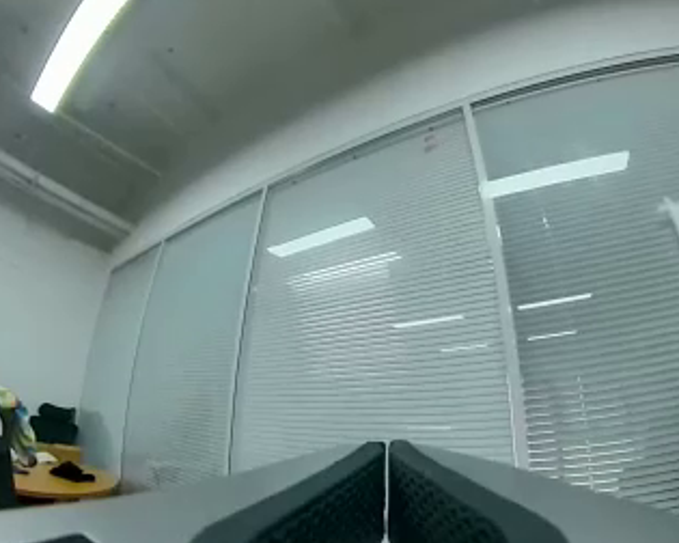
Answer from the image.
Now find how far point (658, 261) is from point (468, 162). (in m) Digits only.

0.686

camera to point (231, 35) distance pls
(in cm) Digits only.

203.5

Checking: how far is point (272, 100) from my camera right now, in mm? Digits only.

2141

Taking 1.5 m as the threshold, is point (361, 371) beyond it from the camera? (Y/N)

N

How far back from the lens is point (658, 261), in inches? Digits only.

23.7

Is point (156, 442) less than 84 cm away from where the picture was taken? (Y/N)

N

